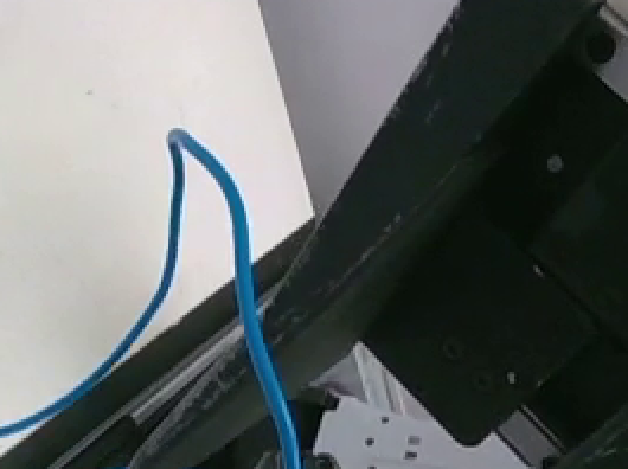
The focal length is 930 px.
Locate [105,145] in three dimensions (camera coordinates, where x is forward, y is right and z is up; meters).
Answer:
(0.665, -0.146, 0.061)

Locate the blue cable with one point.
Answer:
(252, 323)

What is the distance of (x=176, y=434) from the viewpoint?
0.17 metres

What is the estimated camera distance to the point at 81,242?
64.2 centimetres

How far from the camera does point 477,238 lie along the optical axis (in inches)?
8.06

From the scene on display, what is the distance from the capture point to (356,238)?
0.591 feet

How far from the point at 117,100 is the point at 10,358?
0.667 feet

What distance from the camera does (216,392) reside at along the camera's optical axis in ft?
0.57

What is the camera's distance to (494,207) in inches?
7.95

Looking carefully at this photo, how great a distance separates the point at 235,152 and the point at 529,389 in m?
0.60

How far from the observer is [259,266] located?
81.4 cm

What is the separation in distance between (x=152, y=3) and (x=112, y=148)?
0.12 m

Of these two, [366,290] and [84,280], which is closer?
[366,290]

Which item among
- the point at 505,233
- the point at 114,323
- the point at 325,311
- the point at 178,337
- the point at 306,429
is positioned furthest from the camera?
the point at 178,337

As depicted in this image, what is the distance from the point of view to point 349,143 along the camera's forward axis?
2.931 feet

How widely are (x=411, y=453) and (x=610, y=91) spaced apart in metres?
0.43

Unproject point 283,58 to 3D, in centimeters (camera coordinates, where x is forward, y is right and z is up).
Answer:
(89.0, -2.9, 16.1)

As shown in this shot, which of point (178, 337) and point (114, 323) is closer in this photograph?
point (114, 323)
